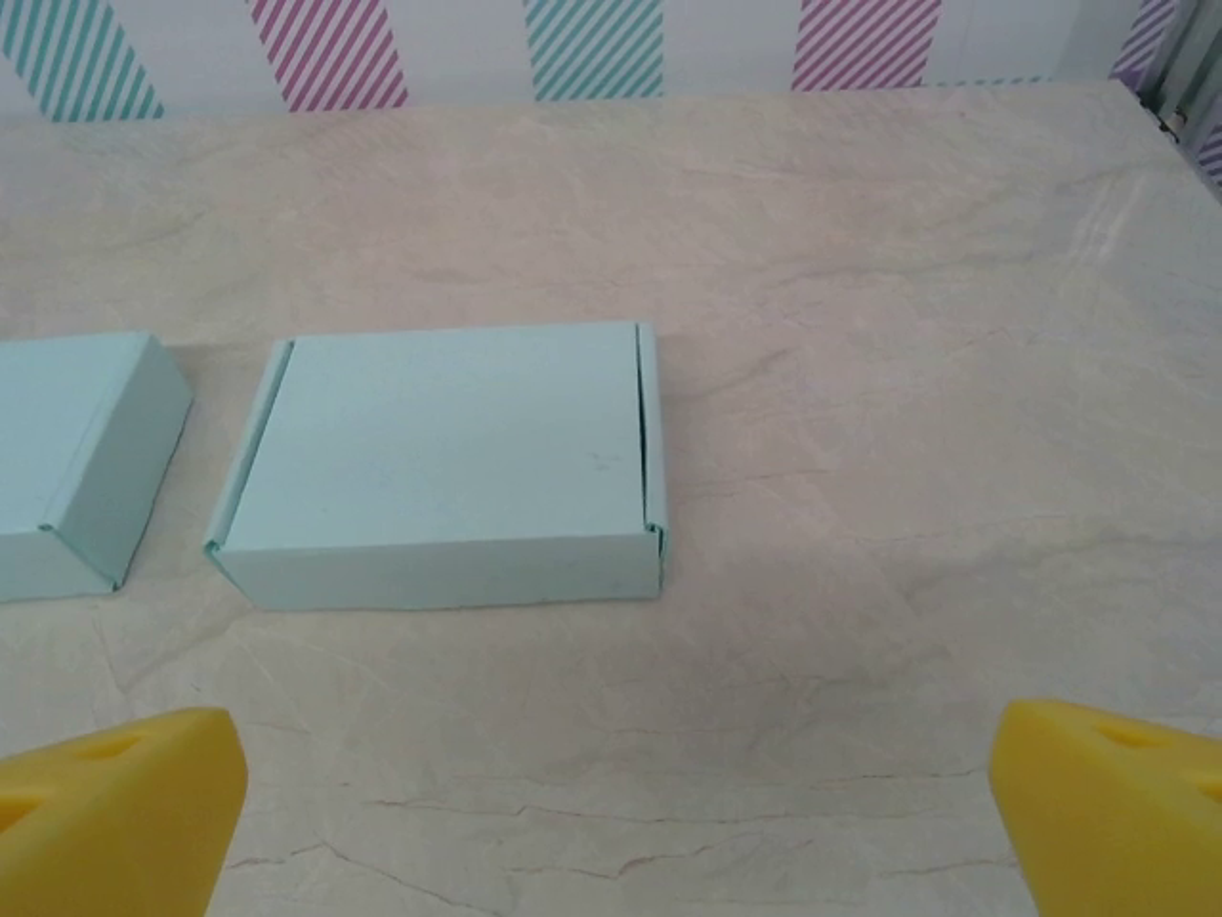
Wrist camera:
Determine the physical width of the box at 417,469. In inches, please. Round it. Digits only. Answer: 4
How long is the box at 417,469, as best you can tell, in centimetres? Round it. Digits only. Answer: 15
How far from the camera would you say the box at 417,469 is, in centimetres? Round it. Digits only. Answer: 26
